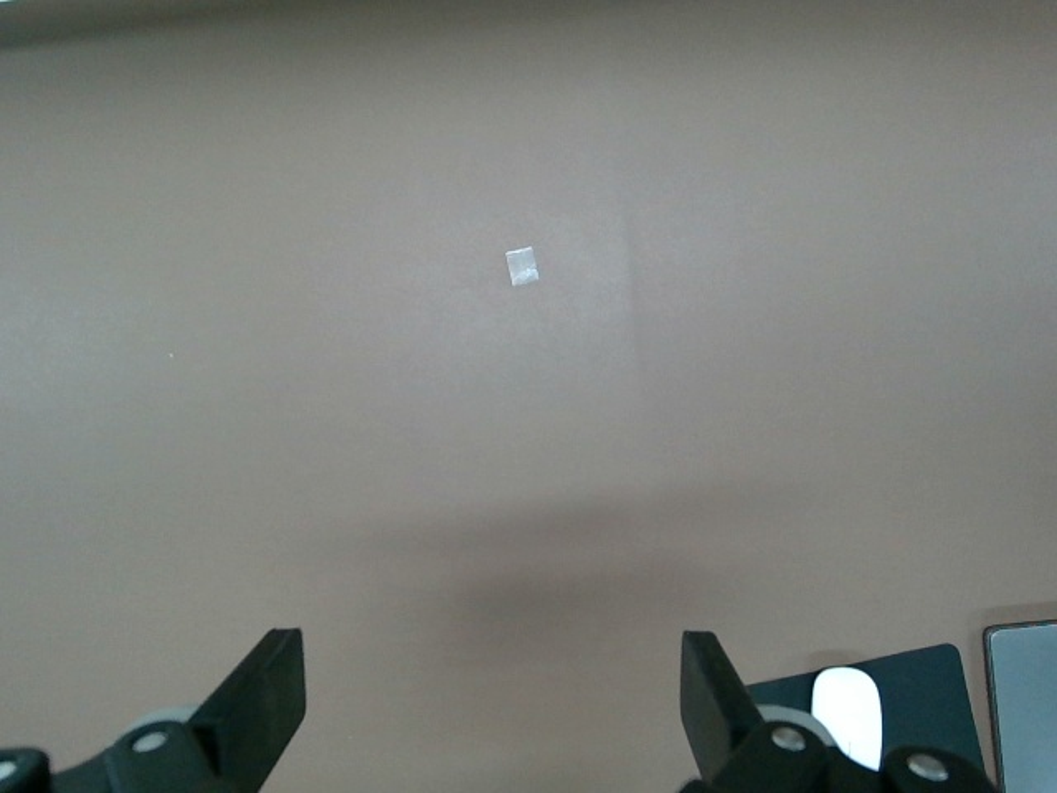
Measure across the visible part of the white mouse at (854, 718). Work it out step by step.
True span: about 5.5 cm
Edges: (816, 718), (881, 718)
Apparent span = 881 - 816 = 65 px
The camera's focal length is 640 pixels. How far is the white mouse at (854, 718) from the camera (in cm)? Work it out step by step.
Distance from the camera = focal length * true span / apparent span = 640 * 5.5 / 65 = 54.2 cm
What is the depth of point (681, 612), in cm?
56.6
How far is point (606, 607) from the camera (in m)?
0.57
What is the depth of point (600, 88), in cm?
54.6
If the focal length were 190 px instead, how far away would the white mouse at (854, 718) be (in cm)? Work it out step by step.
Distance from the camera = focal length * true span / apparent span = 190 * 5.5 / 65 = 16.1 cm
